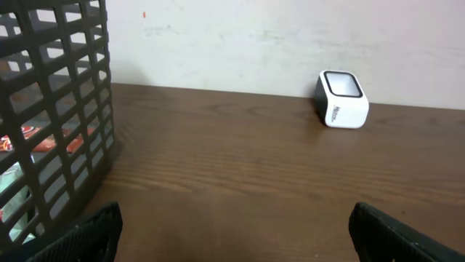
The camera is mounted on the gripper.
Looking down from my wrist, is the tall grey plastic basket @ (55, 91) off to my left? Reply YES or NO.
YES
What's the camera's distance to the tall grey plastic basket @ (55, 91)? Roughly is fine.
19 centimeters
